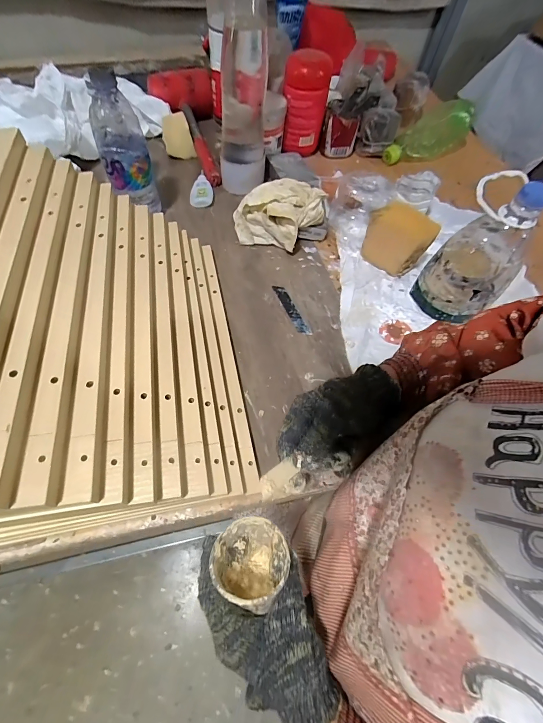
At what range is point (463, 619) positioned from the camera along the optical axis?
0.515 feet

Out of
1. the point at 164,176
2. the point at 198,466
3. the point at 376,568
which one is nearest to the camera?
the point at 376,568

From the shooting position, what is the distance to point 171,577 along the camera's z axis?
946 millimetres

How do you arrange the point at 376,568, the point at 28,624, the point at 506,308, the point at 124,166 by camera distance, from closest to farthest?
the point at 376,568, the point at 506,308, the point at 124,166, the point at 28,624

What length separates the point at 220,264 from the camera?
50.0cm

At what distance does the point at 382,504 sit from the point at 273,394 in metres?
0.182

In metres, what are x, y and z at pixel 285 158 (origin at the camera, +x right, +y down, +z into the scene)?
(0.018, -0.383, 0.636)

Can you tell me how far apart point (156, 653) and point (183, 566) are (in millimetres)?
232

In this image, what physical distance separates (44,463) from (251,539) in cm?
19.1

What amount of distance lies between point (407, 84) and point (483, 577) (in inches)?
34.03

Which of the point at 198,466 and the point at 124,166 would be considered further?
the point at 124,166

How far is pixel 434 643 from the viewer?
0.158m

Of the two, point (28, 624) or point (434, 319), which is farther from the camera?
point (28, 624)

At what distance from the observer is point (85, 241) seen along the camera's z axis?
1.081 feet

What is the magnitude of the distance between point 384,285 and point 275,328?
19.0cm

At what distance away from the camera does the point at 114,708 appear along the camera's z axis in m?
0.753

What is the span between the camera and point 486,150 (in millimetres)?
730

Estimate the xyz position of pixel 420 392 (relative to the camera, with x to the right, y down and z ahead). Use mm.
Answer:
(144, 34, 326)

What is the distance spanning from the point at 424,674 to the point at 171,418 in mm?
246

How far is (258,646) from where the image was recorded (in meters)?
0.223

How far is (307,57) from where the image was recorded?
0.576m

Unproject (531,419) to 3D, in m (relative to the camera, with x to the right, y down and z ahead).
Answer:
(0.146, 0.035, 0.193)
